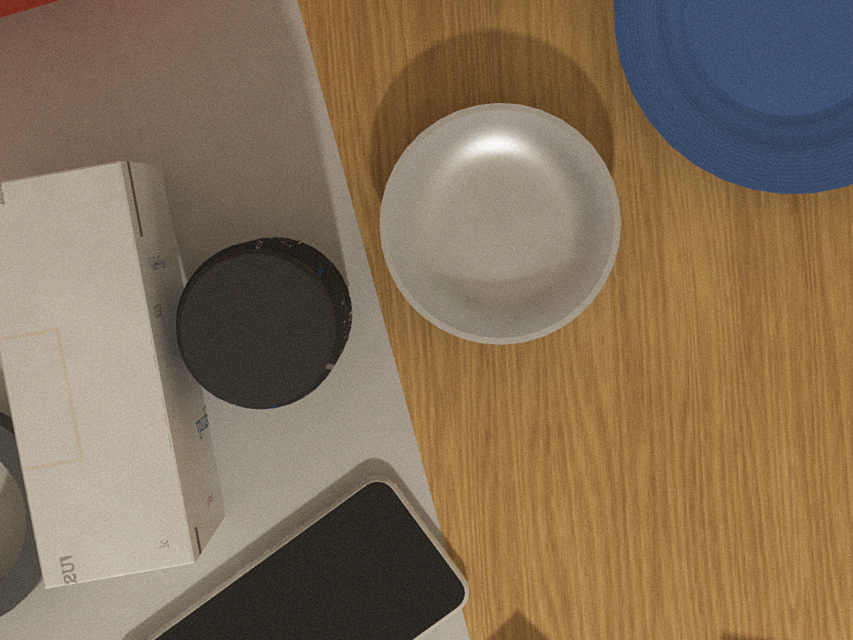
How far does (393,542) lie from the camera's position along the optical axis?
79.8cm

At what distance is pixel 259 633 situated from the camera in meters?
0.80

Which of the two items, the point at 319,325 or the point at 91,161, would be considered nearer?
the point at 319,325

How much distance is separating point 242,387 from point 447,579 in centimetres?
15.8

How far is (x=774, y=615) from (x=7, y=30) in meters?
0.45

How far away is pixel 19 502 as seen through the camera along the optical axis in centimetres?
80.5

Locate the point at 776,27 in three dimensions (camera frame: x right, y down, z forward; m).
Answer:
(0.160, -0.134, 0.784)

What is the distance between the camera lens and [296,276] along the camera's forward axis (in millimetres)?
701

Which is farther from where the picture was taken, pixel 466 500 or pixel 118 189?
pixel 466 500

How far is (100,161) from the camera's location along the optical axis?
2.603ft

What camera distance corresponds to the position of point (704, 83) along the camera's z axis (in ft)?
2.57

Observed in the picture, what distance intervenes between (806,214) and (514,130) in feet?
0.47

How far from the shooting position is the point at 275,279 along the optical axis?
0.70m

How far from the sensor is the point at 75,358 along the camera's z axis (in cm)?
69.4

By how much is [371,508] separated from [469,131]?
0.18 m

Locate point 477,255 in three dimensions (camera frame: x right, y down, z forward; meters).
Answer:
(0.024, -0.030, 0.792)
